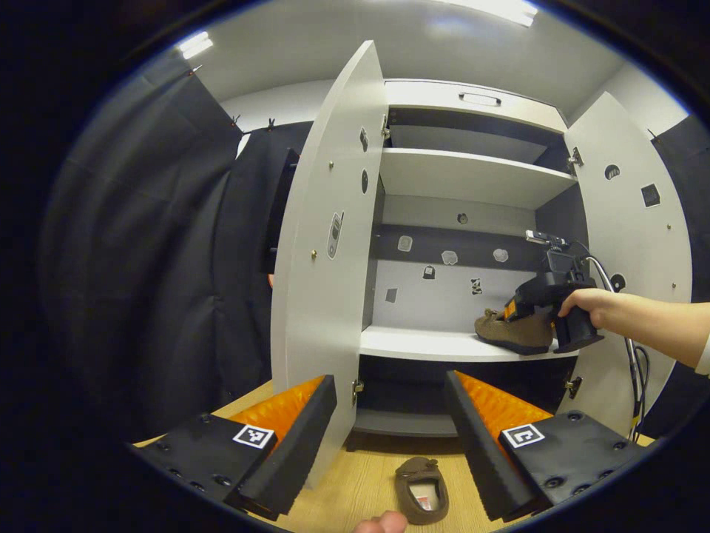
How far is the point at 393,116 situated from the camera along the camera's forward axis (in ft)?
1.775

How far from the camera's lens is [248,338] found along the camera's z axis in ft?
3.286

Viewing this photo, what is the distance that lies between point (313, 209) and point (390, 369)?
0.583 meters

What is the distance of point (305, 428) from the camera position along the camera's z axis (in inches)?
3.42

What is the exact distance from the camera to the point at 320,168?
0.197m

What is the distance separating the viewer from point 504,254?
61.2 cm

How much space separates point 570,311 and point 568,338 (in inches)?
1.85

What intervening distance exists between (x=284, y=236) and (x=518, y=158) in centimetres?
80.3

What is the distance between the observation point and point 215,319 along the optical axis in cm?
89.1

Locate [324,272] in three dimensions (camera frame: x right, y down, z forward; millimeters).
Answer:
(-30, 6, 230)

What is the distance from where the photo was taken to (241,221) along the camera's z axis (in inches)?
38.59

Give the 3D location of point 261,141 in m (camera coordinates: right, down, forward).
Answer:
(-0.533, -0.756, 1.049)

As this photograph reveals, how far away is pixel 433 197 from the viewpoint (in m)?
0.680

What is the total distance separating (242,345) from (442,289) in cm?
92.4

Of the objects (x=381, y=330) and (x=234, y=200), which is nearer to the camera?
(x=381, y=330)

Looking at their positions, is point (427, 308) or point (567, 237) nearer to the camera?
point (567, 237)

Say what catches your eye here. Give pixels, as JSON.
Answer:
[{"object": "floor", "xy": [362, 482]}]

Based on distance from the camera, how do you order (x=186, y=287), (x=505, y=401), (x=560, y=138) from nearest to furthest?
(x=505, y=401), (x=560, y=138), (x=186, y=287)
